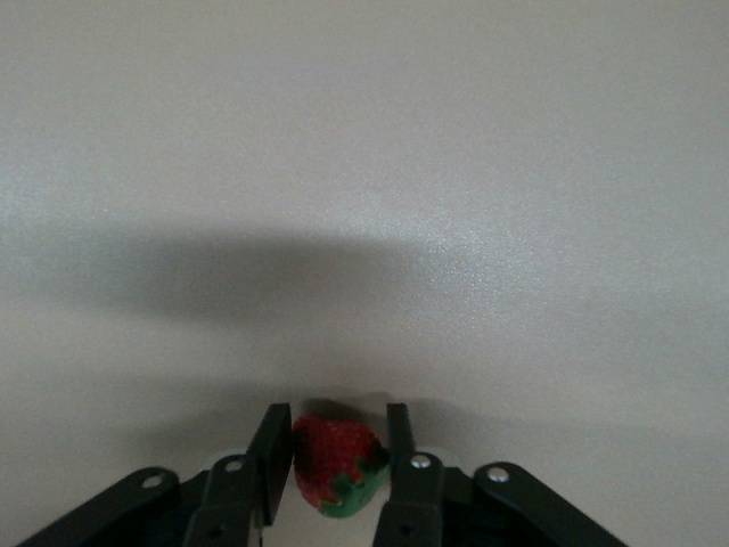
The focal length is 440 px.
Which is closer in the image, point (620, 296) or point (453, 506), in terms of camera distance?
point (453, 506)

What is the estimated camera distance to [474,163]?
157mm

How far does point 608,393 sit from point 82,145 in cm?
20.8

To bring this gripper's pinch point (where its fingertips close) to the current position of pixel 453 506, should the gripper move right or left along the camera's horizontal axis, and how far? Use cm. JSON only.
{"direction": "right", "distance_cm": 3.1}

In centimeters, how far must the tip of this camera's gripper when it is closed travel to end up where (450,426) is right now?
4.1

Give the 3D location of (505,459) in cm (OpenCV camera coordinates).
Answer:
(5.0, 6.7, 15.9)

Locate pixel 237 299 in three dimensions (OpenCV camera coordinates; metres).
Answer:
(-0.046, 0.008, 0.156)

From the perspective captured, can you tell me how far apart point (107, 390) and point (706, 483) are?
8.63 inches

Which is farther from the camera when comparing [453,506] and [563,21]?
[563,21]

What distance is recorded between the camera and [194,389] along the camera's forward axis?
156 millimetres

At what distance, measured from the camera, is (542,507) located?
9.9cm

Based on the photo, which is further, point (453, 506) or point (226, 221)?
point (226, 221)

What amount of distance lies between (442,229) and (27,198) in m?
0.147

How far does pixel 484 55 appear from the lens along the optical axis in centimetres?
15.6

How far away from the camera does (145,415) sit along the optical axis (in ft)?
0.512

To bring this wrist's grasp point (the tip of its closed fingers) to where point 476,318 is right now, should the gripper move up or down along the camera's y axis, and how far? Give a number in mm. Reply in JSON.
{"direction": "up", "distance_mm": 44}

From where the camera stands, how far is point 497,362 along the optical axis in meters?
0.158

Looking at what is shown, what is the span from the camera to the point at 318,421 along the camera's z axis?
0.142 meters

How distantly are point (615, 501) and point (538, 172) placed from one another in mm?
123

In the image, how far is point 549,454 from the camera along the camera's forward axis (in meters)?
0.159

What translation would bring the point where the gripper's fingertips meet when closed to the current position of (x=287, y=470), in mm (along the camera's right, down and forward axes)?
(-14, 1, -27)

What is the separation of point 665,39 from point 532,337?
11.7 cm

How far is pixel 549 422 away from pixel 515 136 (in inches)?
4.07

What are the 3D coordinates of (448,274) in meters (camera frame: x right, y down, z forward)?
(0.029, 0.000, 0.157)

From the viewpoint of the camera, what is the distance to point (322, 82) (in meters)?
0.155
